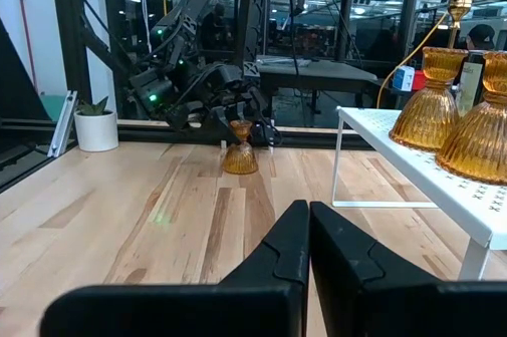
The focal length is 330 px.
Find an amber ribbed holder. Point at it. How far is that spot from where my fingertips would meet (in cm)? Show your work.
Where the fingertips would meet: pixel (315, 212), depth: about 10.9 cm
Amber ribbed holder: pixel (429, 117), depth: about 30.4 cm
Forward = object depth - fingertip depth = 30.4 - 10.9 = 19.5 cm
Right of the fingertips: about 12.5 cm
Down from the fingertips: about -5.5 cm
Distance = sqrt(forward^2 + right^2 + down^2) = sqrt(19.5^2 + 12.5^2 + (-5.5)^2) = 23.8 cm
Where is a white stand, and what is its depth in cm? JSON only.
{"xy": [370, 206], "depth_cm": 51.5}
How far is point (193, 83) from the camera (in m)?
0.574
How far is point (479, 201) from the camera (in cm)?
20.6
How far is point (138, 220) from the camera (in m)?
0.436
